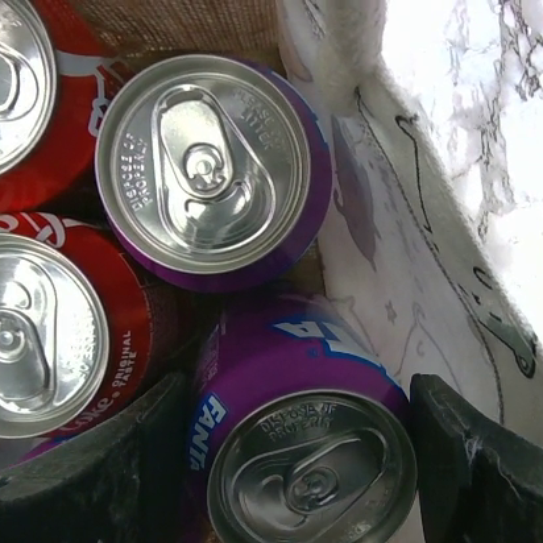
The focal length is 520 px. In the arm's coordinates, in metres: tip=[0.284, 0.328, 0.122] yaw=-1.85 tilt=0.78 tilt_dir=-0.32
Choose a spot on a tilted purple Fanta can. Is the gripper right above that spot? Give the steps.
Tilted purple Fanta can: pixel (306, 481)
Spot straight below the gripper: (304, 382)
Error right in the picture ≈ -0.001 m
Error up in the picture ≈ -0.016 m
Picture right, in the arm's axes = (cos(yaw), sin(yaw)) = (cos(-1.85), sin(-1.85)) = (-0.276, -0.961)
Picture up, in the arm's axes = (-sin(yaw), cos(yaw)) = (0.961, -0.276)
Move = error right × picture right + error up × picture up = -0.001 × (-0.276, -0.961) + (-0.016) × (0.961, -0.276) = (-0.015, 0.005) m
Target = tip + move = (0.284, 0.328) + (-0.015, 0.005) = (0.269, 0.333) m
Distance to move = √((-0.015)² + 0.005²) = 0.016 m
Lined up (within 0.02 m)? 0.016 < 0.02, so yes
